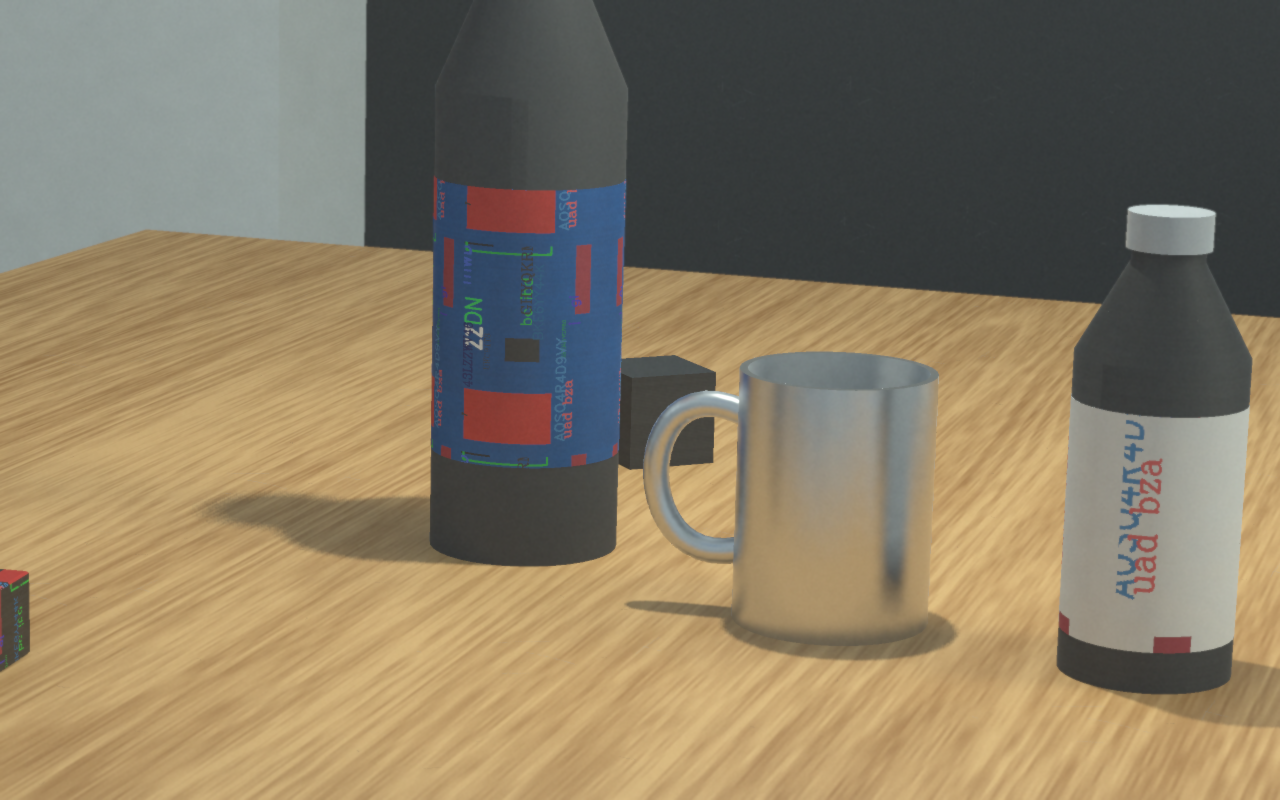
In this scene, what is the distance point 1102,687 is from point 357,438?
47.2 cm

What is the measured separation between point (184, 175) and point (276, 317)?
1909 millimetres

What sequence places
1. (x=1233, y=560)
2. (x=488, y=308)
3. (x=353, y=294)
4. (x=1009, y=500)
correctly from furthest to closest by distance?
(x=353, y=294) > (x=1009, y=500) > (x=488, y=308) > (x=1233, y=560)

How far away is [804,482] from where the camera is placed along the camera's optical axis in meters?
1.13

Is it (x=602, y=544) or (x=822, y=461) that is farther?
(x=602, y=544)

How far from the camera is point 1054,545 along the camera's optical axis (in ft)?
4.24

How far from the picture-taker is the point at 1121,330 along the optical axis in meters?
1.08

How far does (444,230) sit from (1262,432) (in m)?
0.49

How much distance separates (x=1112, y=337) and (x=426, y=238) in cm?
320.5

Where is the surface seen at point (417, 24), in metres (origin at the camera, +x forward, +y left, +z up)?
(4.181, 0.297, 0.502)

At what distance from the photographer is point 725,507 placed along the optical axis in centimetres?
134.3

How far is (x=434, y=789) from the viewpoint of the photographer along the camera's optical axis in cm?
97.1

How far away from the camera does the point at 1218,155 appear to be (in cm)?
465.8

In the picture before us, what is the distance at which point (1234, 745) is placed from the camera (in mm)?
1036

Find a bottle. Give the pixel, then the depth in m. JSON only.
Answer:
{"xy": [1156, 470], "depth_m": 1.074}

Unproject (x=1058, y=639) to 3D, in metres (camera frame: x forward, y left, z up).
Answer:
(1.119, -0.150, -0.086)

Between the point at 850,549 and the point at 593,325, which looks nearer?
the point at 850,549

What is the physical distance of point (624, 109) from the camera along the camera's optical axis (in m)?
1.23
